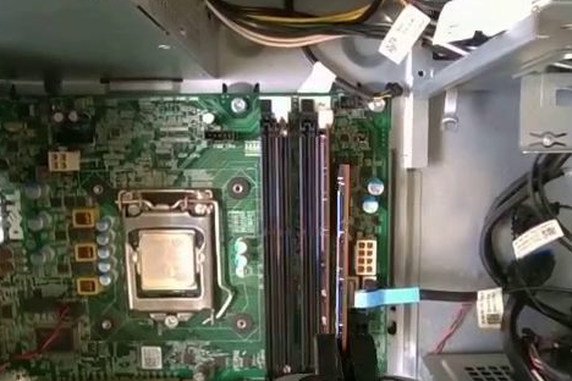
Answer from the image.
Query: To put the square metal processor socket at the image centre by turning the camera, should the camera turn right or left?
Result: Left
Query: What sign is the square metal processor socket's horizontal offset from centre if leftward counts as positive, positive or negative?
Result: Positive
